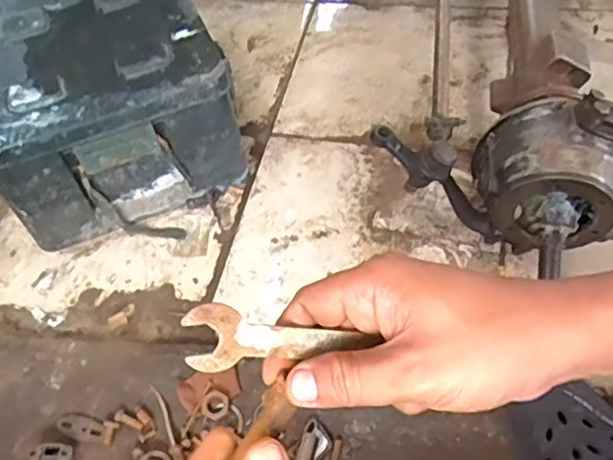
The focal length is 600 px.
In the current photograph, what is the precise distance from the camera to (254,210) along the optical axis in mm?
939

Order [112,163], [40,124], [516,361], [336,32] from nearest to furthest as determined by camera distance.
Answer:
[516,361], [40,124], [112,163], [336,32]

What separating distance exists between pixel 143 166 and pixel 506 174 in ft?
1.69

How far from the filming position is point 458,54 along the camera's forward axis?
3.629 ft

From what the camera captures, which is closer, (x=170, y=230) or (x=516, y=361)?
(x=516, y=361)

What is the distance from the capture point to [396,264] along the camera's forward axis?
0.27m

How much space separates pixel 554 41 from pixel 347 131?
354 millimetres

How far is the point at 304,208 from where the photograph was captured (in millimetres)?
930

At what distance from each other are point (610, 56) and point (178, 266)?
84.2cm

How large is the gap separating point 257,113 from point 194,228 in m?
0.26

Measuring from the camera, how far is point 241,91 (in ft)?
3.57

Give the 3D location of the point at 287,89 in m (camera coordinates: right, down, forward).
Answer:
(-0.035, -0.255, 1.086)

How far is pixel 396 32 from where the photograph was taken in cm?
115.9

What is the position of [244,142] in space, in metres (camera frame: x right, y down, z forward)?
(-0.105, -0.149, 1.015)

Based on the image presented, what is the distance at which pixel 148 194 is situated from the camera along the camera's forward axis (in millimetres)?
927

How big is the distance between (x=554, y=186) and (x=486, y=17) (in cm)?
58.9

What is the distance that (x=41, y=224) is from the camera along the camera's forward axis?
86.9 centimetres

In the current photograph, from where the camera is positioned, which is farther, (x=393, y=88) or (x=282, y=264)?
(x=393, y=88)

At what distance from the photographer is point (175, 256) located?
35.62 inches

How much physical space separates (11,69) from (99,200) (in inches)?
8.40

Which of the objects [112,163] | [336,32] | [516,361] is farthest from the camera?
[336,32]

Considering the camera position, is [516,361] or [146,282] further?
[146,282]

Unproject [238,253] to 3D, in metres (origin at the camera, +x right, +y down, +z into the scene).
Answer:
(-0.102, 0.036, 0.895)
